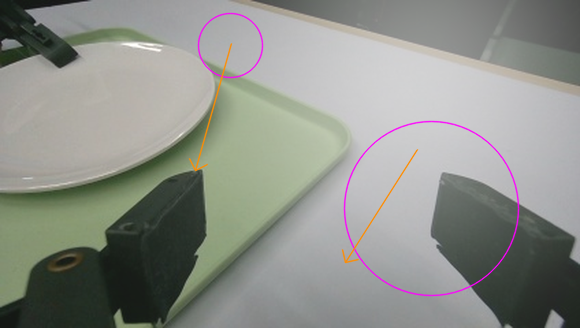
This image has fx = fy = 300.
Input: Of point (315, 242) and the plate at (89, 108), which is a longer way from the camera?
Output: the plate at (89, 108)
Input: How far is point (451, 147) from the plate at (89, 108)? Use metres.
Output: approximately 0.321 m
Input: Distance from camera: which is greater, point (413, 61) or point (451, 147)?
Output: point (413, 61)
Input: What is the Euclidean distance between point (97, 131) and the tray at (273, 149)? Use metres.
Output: approximately 0.149 m
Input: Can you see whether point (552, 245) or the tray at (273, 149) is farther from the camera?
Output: the tray at (273, 149)
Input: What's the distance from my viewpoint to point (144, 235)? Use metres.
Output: approximately 0.063 m
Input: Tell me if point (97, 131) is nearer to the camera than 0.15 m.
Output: no
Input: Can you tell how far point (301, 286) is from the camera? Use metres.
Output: approximately 0.161 m
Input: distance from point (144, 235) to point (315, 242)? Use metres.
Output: approximately 0.132 m
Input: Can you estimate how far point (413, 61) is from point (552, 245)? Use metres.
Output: approximately 0.361 m
